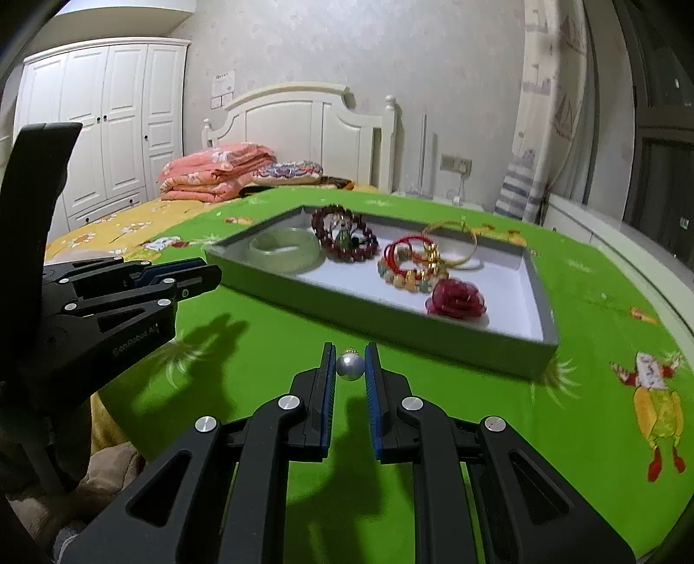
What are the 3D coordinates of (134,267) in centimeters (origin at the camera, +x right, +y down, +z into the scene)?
(-14.3, -1.2, 13.7)

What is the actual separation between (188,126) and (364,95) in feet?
5.550

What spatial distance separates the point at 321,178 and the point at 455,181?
29.27 inches

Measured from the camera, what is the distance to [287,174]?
46.50 inches

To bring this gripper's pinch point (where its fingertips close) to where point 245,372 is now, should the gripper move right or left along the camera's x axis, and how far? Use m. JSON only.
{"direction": "left", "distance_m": 0.064}

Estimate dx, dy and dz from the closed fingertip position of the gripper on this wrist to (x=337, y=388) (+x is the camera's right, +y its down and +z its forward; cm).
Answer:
(-0.7, 2.0, 1.3)

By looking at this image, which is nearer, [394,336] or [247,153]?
[394,336]

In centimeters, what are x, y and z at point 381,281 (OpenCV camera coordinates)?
(3.0, -0.4, 23.9)

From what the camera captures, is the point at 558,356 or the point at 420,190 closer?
the point at 558,356

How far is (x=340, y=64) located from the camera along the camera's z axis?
3.970ft

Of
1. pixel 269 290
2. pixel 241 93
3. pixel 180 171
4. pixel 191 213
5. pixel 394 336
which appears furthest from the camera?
pixel 241 93

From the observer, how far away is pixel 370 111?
1305 millimetres

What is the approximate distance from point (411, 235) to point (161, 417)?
270 millimetres

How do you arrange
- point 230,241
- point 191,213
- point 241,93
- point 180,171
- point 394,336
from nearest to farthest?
point 394,336 < point 230,241 < point 191,213 < point 180,171 < point 241,93

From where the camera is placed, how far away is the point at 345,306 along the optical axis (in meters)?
0.173

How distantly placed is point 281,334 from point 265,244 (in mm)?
143

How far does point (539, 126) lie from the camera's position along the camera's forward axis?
0.753 metres

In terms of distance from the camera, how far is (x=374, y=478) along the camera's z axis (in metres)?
0.096

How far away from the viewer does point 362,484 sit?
0.093 m

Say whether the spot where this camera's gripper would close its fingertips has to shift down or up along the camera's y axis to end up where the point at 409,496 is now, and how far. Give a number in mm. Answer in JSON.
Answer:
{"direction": "down", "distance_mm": 54}

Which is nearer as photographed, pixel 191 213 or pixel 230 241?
pixel 230 241

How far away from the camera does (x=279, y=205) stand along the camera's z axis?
0.475m

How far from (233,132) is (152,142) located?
33.65 inches

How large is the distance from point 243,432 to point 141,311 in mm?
77

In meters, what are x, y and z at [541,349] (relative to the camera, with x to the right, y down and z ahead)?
(0.113, 0.037, 0.124)

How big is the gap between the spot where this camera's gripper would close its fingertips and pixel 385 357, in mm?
41

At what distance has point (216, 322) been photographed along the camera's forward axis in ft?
0.611
